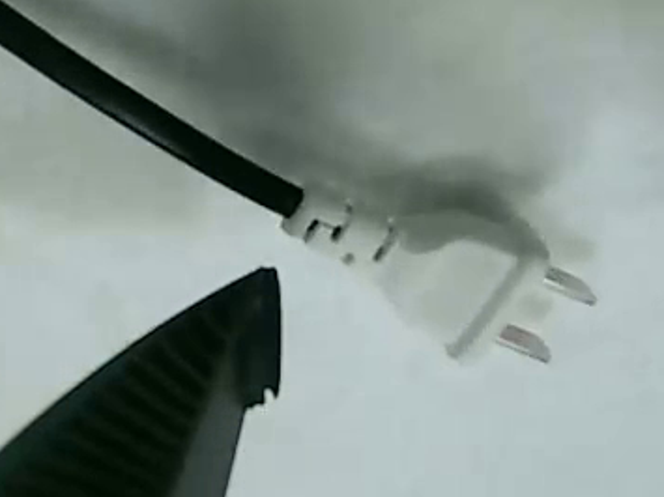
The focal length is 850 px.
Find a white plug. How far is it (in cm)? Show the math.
Location: (457, 269)
Opposite edges: (401, 311), (473, 216)
Size in pixels = sqrt((473 - 401)^2 + (311 - 216)^2) = 119 px
Physical size ≈ 2.2 cm
Depth = focal length * physical size / size in pixels = 850 * 2.2 / 119 = 15.7 cm
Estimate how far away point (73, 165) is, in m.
0.141
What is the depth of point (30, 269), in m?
0.149
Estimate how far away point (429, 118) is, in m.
0.145
